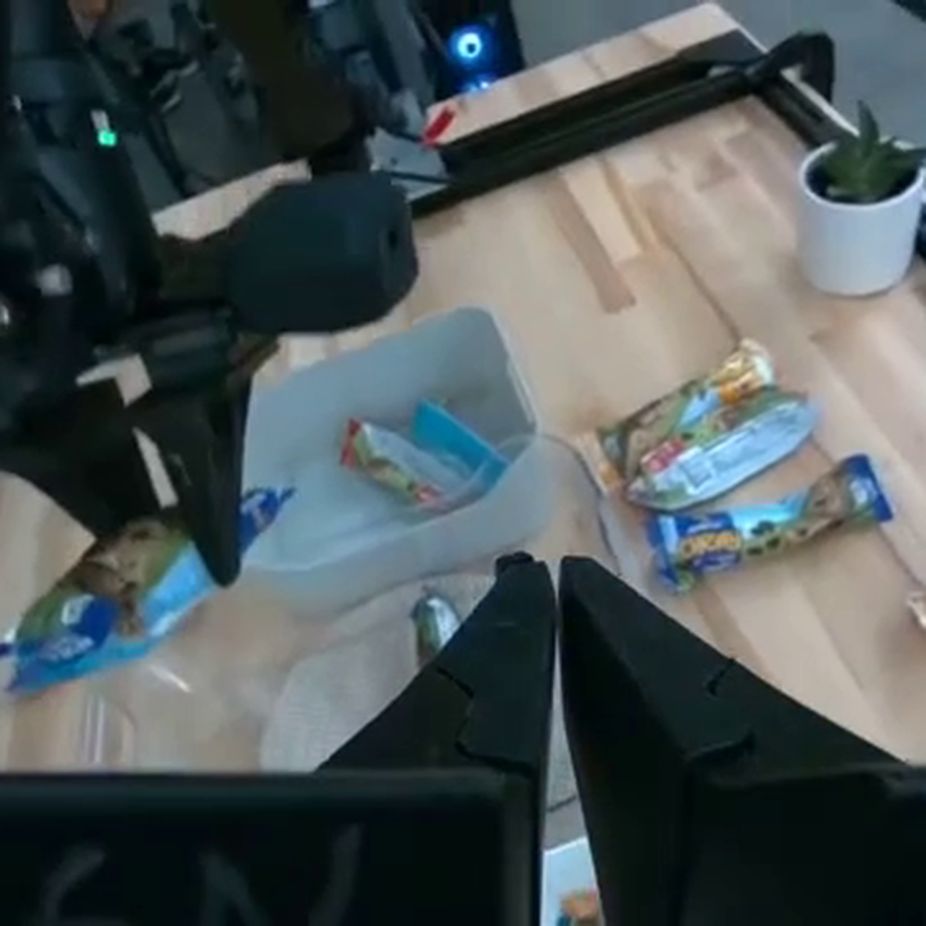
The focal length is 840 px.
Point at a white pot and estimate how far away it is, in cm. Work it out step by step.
Location: (857, 240)
Edges: (801, 215), (914, 231)
Apparent size = sqrt((914 - 801)^2 + (231 - 215)^2) = 114 px
Actual size: about 7.0 cm
Depth = focal length * actual size / apparent size = 840 * 7.0 / 114 = 51.6 cm
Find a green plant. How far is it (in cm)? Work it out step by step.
Location: (868, 168)
Edges: (836, 142), (903, 189)
Apparent size = sqrt((903 - 836)^2 + (189 - 142)^2) = 82 px
Actual size: about 5.1 cm
Depth = focal length * actual size / apparent size = 840 * 5.1 / 82 = 52.2 cm
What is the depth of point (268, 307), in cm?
21.6
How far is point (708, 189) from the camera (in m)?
0.672
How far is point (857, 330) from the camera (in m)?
0.542
